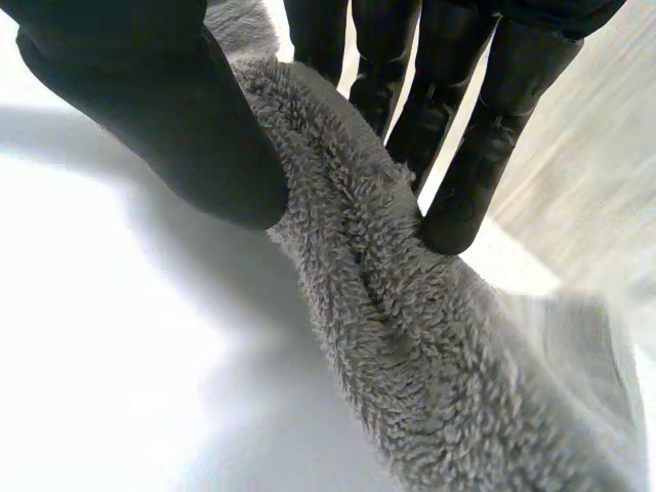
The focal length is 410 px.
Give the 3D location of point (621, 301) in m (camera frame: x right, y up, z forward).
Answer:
(0.391, -0.078, 0.526)

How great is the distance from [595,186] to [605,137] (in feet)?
0.21

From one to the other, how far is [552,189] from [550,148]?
0.06 meters

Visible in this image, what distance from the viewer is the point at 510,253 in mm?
618

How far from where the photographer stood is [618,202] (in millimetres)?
522

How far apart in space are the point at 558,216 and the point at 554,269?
0.07 m

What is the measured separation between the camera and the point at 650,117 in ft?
1.62

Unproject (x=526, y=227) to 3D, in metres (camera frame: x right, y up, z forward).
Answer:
(0.302, 0.023, 0.601)

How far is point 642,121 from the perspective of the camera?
0.50 m

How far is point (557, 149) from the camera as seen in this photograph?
22.30 inches

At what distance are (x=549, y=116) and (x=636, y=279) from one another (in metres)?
0.25

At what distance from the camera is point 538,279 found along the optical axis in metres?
0.59

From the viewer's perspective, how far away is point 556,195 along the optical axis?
571 millimetres

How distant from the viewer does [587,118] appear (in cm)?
53.9

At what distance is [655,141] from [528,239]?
191mm

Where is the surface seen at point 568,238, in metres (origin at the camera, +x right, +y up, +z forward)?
(0.343, 0.006, 0.564)

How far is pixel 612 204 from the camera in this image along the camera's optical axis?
527 millimetres
